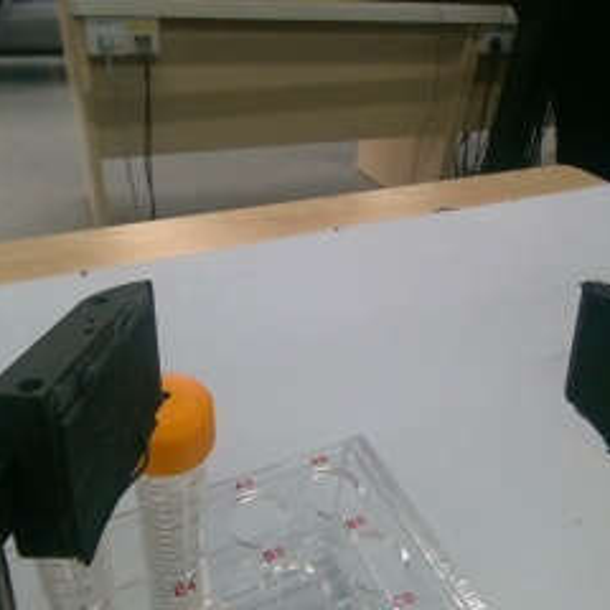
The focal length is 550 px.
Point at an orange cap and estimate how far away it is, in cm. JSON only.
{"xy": [181, 438], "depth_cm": 11.1}
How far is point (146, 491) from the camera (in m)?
0.123
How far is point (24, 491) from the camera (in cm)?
6.6
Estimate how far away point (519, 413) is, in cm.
29.7
